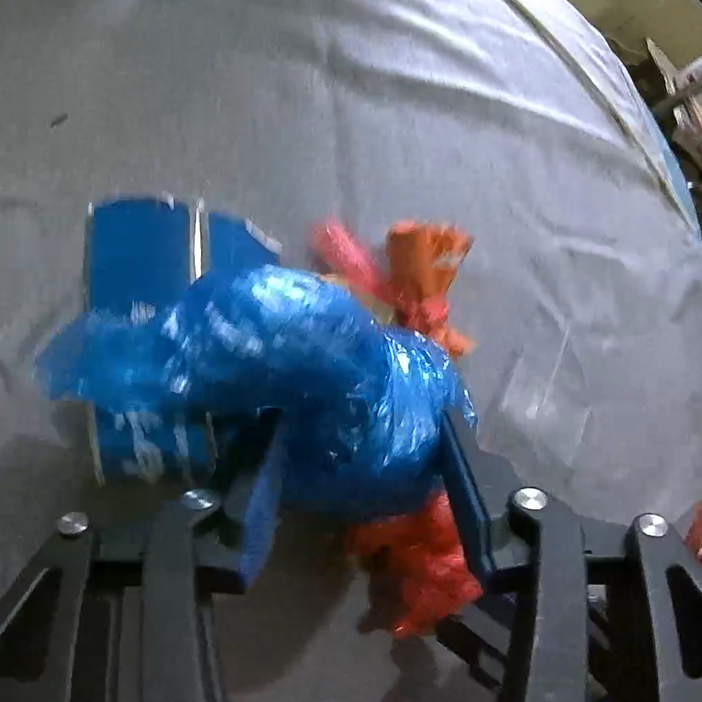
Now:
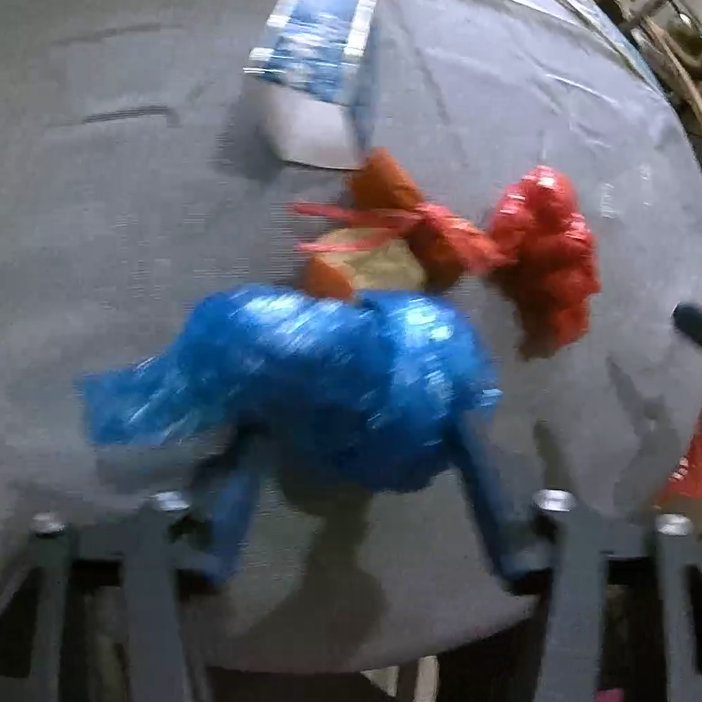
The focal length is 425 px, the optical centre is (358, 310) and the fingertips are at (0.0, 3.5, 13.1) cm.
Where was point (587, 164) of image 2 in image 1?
[568, 389]
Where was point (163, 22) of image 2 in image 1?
[18, 193]
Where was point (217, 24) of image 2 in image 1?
[77, 202]
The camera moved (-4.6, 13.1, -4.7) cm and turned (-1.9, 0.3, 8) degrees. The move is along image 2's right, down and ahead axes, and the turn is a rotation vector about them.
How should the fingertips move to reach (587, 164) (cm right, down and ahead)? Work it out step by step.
In image 1: (568, 389)
Lens distortion: too large to triangulate
Depth ≈ 27.5 cm
Right of the camera ≈ 17.4 cm
Down from the camera ≈ -11.1 cm
From the fingertips = (right, down, depth) − fingertips = (17.4, -11.1, 27.5) − (0.0, 3.5, 13.1) = (17.4, -14.6, 14.4) cm
Between the fingers? no
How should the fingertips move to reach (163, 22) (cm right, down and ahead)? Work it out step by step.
In image 1: (18, 193)
Lens distortion: too large to triangulate
Depth ≈ 18.3 cm
Right of the camera ≈ -11.2 cm
Down from the camera ≈ -16.5 cm
From the fingertips = (right, down, depth) − fingertips = (-11.2, -16.5, 18.3) − (0.0, 3.5, 13.1) = (-11.2, -20.0, 5.2) cm
Between the fingers? no
